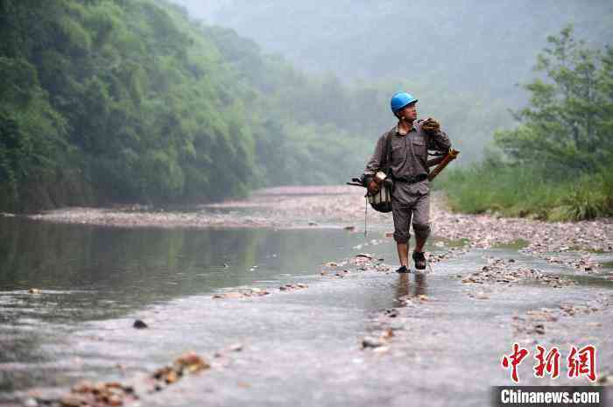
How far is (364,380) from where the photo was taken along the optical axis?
30.3 feet

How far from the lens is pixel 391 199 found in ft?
66.2

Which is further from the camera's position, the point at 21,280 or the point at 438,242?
the point at 438,242

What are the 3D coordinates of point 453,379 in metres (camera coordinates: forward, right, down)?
(9.29, 0.81, 0.97)

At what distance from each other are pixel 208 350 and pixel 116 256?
48.5 ft

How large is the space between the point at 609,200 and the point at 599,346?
26.7 m

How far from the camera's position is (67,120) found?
65.8 meters

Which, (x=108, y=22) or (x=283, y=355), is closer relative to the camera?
(x=283, y=355)

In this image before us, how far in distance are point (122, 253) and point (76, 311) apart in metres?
12.6

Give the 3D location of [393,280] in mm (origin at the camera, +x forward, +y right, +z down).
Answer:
(18648, 964, 852)

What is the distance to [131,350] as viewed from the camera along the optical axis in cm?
1065

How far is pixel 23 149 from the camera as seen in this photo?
178 ft

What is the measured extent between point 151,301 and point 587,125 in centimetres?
4367

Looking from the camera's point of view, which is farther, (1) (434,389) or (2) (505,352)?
(2) (505,352)

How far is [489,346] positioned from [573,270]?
9.74 m

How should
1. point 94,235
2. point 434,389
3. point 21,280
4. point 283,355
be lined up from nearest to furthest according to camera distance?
point 434,389, point 283,355, point 21,280, point 94,235

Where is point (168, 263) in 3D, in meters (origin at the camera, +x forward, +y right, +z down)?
(23.07, -1.89, 0.83)

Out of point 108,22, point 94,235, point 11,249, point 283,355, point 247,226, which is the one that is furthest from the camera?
point 108,22

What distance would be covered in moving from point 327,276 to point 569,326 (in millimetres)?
7891

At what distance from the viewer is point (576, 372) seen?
31.5 feet

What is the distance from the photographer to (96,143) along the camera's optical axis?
234 feet

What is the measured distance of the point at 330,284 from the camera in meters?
18.0

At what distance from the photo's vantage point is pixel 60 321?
12677mm
